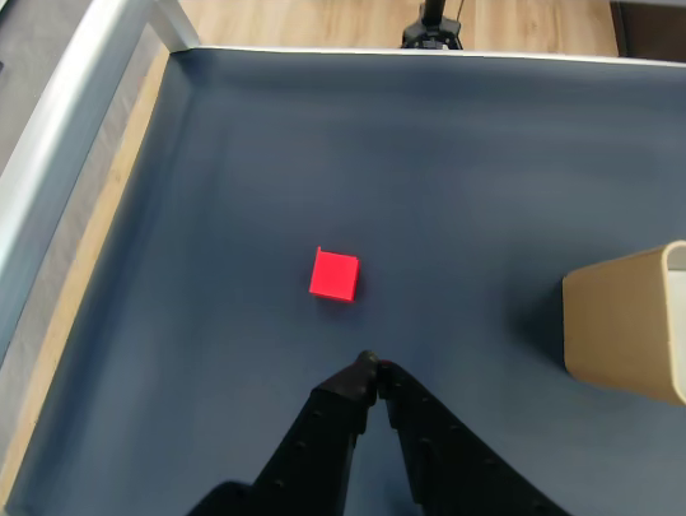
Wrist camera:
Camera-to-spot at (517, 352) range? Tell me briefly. Somewhere near 7.1 inches.
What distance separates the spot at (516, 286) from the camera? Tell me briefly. Its depth is about 7.3 inches.
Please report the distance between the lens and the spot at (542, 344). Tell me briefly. It's 7.1 inches away.
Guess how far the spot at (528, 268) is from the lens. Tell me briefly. About 7.4 inches.
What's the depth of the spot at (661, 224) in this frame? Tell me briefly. Estimated at 7.5 inches.
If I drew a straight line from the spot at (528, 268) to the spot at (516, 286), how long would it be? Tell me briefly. Straight line: 0.5 inches.
